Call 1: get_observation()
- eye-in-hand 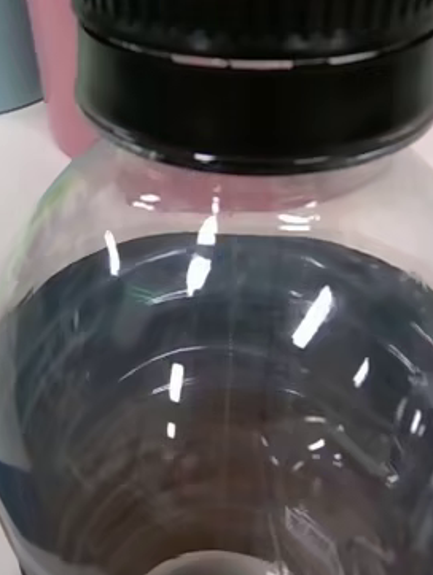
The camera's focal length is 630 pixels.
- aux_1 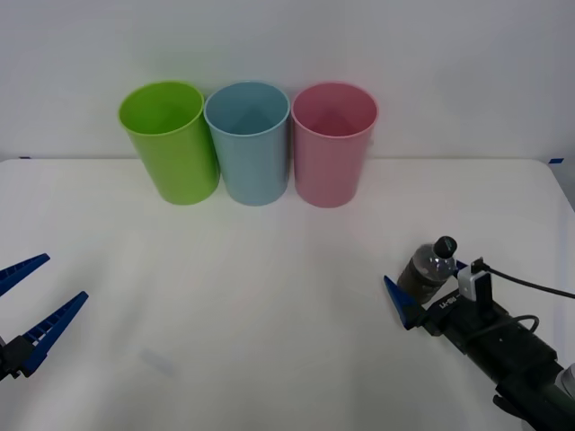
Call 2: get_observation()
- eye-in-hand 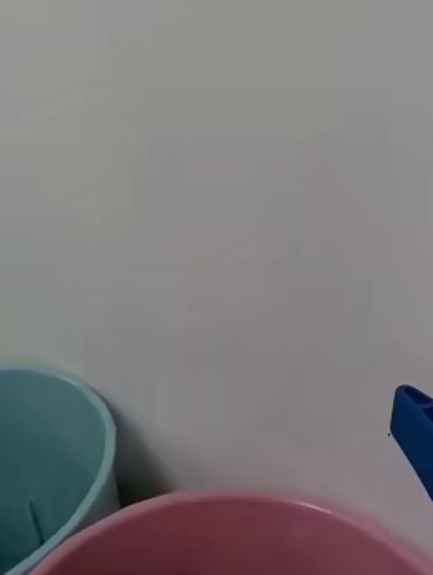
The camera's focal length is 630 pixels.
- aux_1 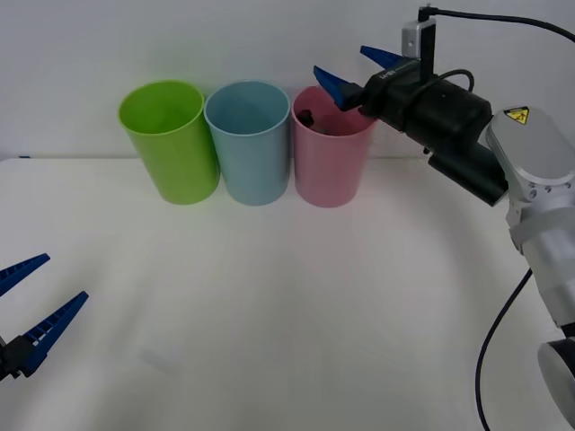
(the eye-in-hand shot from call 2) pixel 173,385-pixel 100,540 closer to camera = pixel 100,540
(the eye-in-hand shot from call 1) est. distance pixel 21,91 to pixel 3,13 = 0.054m
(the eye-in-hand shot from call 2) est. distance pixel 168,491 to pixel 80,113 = 0.196m
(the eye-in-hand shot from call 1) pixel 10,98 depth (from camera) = 0.400m
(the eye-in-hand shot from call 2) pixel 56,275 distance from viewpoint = 0.313m
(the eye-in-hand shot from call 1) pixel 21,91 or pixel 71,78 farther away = pixel 21,91
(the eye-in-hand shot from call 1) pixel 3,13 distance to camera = 0.363m
